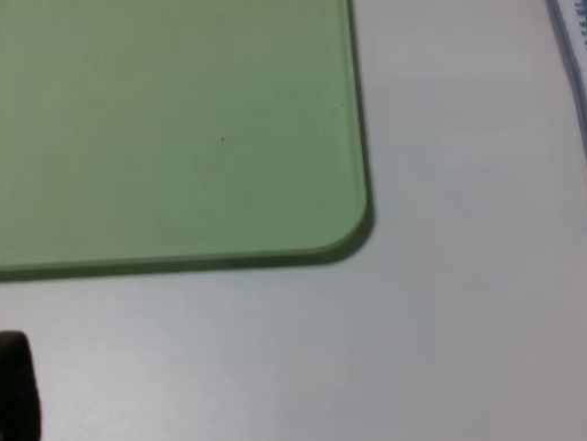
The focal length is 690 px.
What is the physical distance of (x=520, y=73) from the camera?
453 millimetres

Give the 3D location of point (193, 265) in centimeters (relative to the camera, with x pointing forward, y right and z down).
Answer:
(39.0, -5.6, 2.5)

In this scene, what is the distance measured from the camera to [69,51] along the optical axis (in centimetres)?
47.7

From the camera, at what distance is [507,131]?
0.43 metres

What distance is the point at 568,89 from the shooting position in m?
0.44

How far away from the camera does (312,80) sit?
0.45 metres

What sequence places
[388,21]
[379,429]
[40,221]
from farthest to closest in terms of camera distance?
[388,21], [40,221], [379,429]

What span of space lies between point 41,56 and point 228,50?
0.13 meters

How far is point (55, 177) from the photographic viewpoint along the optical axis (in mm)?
424

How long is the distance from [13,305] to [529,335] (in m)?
0.28

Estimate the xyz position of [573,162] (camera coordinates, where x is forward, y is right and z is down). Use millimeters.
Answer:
(415, 166, -34)

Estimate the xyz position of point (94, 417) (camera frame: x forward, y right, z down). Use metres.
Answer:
(0.350, -0.099, 0.098)

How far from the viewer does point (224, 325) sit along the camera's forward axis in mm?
372

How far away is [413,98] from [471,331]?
159 mm

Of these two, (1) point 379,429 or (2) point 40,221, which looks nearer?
(1) point 379,429

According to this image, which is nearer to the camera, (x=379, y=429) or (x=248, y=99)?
(x=379, y=429)

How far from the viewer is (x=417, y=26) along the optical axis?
0.48 meters

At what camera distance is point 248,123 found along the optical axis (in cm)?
43.7

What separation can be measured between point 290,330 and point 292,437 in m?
0.05

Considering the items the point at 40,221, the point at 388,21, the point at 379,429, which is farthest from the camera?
the point at 388,21

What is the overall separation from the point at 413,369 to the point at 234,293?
10.3cm

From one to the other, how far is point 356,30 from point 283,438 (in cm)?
27.9

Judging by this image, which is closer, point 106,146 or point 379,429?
point 379,429
